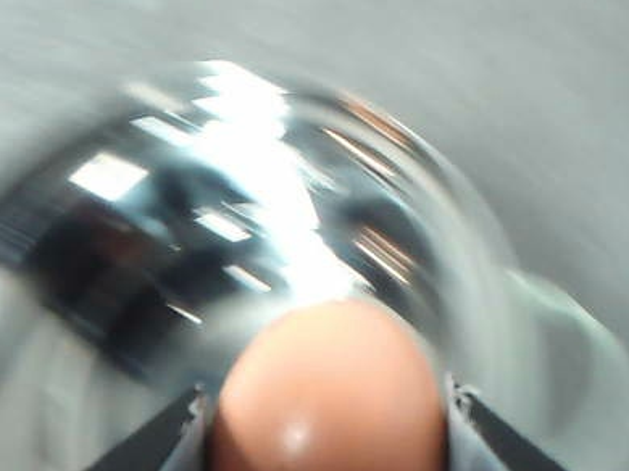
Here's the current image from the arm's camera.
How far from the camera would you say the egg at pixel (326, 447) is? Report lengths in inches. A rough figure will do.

4 inches

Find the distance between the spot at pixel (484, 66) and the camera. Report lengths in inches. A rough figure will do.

19 inches

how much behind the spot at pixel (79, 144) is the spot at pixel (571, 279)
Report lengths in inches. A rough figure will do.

3 inches

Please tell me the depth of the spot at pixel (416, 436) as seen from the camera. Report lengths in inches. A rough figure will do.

5 inches

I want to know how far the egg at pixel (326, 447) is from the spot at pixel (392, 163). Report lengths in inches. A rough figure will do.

7 inches

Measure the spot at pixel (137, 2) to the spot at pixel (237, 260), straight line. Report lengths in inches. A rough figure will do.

12 inches

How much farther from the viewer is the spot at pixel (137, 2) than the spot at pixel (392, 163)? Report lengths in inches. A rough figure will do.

11 inches

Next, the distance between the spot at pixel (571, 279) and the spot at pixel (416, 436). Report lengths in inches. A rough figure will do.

12 inches

